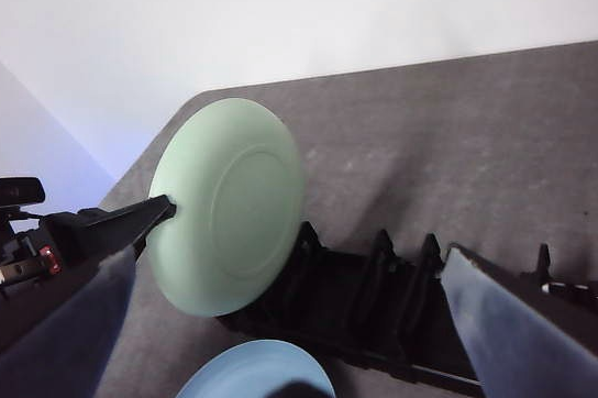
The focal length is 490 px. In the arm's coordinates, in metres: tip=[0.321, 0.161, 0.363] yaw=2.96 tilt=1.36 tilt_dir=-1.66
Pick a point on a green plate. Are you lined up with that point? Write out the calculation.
Green plate: pixel (228, 203)
Where the gripper would land if lowered vertically: below the image
Offset right in the image: about -0.115 m
Offset up in the image: about 0.229 m
Image right, in the arm's axes = (cos(yaw), sin(yaw)) = (cos(2.96), sin(2.96)) = (-0.984, 0.181)
Image up, in the arm's axes = (-sin(yaw), cos(yaw)) = (-0.181, -0.984)
Move = offset right * image right + offset up * image up = -0.115 * (-0.984, 0.181) + 0.229 * (-0.181, -0.984) = (0.072, -0.246) m
New position = tip + move = (0.321, 0.161) + (0.072, -0.246) = (0.393, -0.085) m
Length of the move = sqrt(0.072^2 + (-0.246)^2) = 0.256 m
Lined up (within 0.02 m)? 0.256 >= 0.02, so no
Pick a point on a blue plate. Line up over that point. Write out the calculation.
Blue plate: pixel (250, 385)
Where the gripper would land if lowered vertically: below the image
Offset right in the image: about -0.190 m
Offset up in the image: about 0.198 m
Image right, in the arm's axes = (cos(yaw), sin(yaw)) = (cos(2.96), sin(2.96)) = (-0.984, 0.181)
Image up, in the arm's axes = (-sin(yaw), cos(yaw)) = (-0.181, -0.984)
Move = offset right * image right + offset up * image up = -0.190 * (-0.984, 0.181) + 0.198 * (-0.181, -0.984) = (0.151, -0.229) m
New position = tip + move = (0.321, 0.161) + (0.151, -0.229) = (0.472, -0.068) m
Length of the move = sqrt(0.151^2 + (-0.229)^2) = 0.274 m
Lined up already (within 0.02 m)? 0.274 >= 0.02, so no
